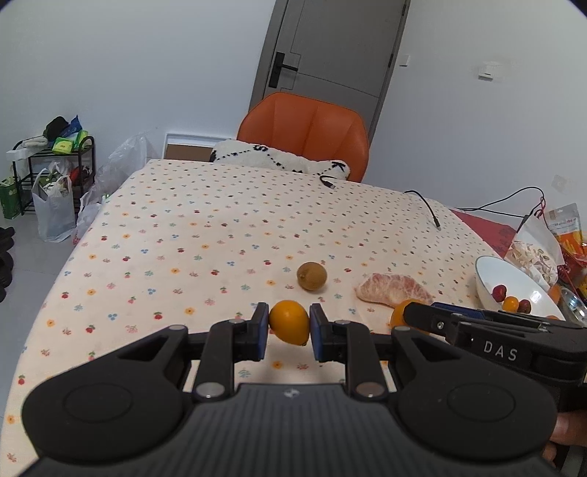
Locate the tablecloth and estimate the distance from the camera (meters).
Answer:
(205, 235), 0.294 meters

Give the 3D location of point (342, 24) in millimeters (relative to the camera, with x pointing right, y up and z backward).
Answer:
(333, 1423, -1306)

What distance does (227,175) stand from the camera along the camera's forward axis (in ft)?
1.53

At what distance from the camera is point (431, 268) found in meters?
0.35

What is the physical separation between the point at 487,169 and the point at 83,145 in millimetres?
2157

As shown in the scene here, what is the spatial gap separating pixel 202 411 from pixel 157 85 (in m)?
1.78

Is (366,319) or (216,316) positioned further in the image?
(366,319)

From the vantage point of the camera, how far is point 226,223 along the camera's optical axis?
326mm

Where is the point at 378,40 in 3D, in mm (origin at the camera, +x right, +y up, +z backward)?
(593, 1398, -1404)

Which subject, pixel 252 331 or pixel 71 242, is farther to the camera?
pixel 71 242

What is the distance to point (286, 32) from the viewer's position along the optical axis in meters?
1.29

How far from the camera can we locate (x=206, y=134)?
5.134 feet

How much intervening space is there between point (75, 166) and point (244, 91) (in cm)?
118.8

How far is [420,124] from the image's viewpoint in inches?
52.69

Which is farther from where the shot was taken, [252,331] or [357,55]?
[357,55]

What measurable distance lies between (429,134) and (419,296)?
1363mm

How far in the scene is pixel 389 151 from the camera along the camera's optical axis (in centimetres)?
163.3

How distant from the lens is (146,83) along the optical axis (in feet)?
4.16
